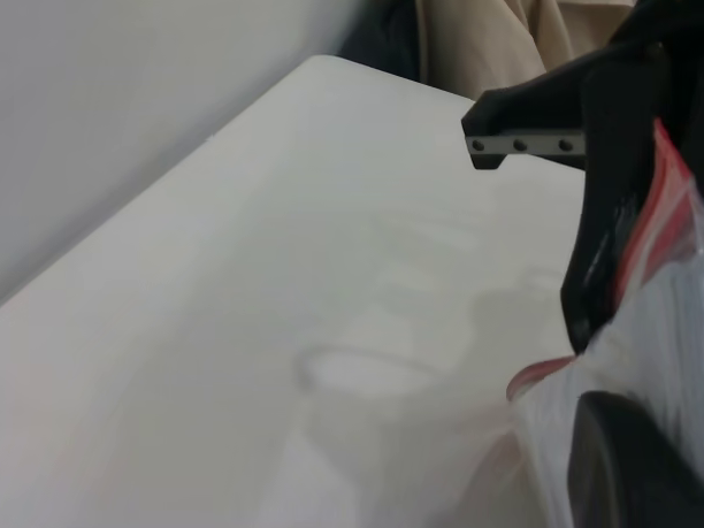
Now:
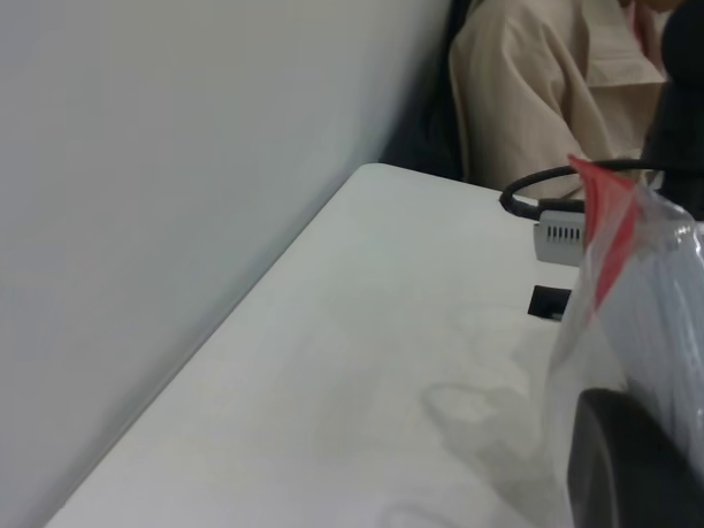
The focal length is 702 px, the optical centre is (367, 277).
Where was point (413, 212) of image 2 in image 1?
[366, 102]
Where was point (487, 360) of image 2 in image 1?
[435, 248]
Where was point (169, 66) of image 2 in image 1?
out of view
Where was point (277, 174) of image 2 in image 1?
[218, 29]
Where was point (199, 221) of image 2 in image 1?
[122, 56]
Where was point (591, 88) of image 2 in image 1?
[560, 3]
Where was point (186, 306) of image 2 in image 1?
[103, 158]
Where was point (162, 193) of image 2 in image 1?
[77, 5]
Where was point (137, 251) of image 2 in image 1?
[42, 70]
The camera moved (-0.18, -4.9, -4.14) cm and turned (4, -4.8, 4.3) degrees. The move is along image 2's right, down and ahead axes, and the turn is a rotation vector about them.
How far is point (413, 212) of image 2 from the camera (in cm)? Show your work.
In image 1: (366, 102)
Lens distortion: small
Corrected for the turn = (366, 102) rotated by (-4, 4.8, -4.3) degrees = (413, 151)
Disparity in y = 151 − 212 = -61 px
Pixels from centre = 151 − 277 = -126 px
Depth = (focal length × move down − pixels from centre × move ahead) ÷ disparity = (702 × (-4.9) − (-126) × (-4.14)) ÷ (-61) = (-3439.8 − 521.64) ÷ (-61) = -3961.44 ÷ (-61) = 64.9 cm
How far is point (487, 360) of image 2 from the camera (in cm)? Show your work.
In image 1: (435, 248)
Lens distortion: small
Corrected for the turn = (435, 248) rotated by (-4, 4.8, -4.3) degrees = (494, 290)
Disparity in y = 290 − 360 = -70 px
Pixels from centre = 290 − 277 = 13 px
Depth = (focal length × move down − pixels from centre × move ahead) ÷ disparity = (702 × (-4.9) − 13 × (-4.14)) ÷ (-70) = (-3439.8 − (-53.82)) ÷ (-70) = -3385.98 ÷ (-70) = 48.4 cm
